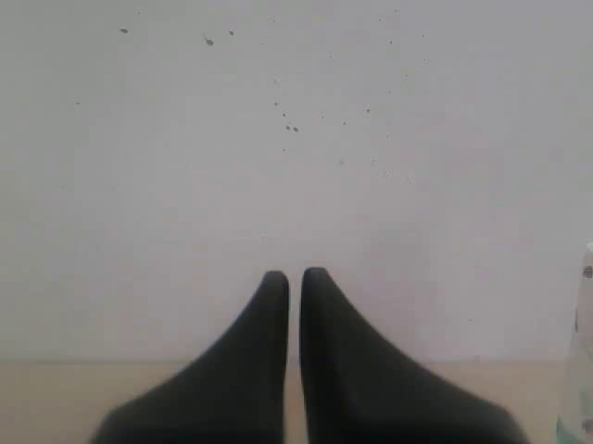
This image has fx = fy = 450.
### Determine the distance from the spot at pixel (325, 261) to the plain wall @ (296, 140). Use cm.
15.9 centimetres

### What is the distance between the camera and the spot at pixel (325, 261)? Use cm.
58.0 centimetres

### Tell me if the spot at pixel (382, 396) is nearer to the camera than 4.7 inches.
Yes

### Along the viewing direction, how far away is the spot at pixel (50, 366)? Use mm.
581 millimetres

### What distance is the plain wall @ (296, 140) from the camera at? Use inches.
21.2 inches

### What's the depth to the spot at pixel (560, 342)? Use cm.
64.3 centimetres

